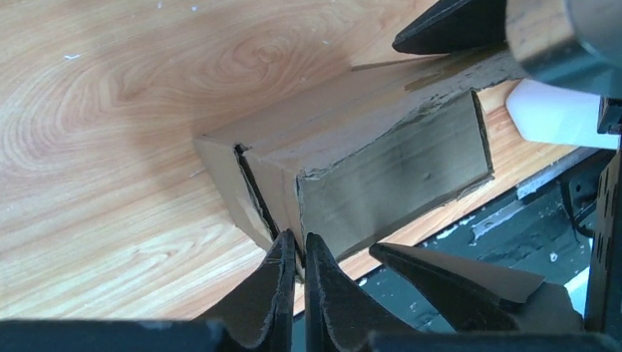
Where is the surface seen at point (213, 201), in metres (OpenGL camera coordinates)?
(-0.058, -0.016, -0.257)

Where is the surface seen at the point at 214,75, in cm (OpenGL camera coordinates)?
(-5.5, 5.7, -24.7)

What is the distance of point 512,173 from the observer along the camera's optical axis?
35.8 cm

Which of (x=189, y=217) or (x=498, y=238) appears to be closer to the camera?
(x=189, y=217)

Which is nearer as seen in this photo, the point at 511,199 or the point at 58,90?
the point at 58,90

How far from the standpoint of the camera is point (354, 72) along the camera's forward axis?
266mm

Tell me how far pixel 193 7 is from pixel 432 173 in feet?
0.509

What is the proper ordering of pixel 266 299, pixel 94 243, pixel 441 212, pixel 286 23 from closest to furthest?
pixel 266 299
pixel 94 243
pixel 286 23
pixel 441 212

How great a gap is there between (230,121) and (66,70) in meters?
0.088

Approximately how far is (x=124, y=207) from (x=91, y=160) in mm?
31

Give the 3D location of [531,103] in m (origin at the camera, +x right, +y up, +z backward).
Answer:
(0.163, 0.054, -0.322)

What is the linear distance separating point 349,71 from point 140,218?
0.508ft

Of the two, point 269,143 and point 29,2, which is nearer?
point 269,143

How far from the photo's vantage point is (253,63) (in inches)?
10.03

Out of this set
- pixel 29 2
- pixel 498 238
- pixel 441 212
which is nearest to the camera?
pixel 29 2

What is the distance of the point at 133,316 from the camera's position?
0.811 feet

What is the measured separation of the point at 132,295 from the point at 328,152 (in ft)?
0.596

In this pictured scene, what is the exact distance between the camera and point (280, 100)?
0.870ft

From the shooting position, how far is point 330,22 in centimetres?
27.1

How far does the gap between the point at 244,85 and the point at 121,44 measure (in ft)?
0.227

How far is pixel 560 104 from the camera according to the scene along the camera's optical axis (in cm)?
30.3

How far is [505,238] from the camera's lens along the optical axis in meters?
0.363

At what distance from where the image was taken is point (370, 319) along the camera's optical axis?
0.078 meters
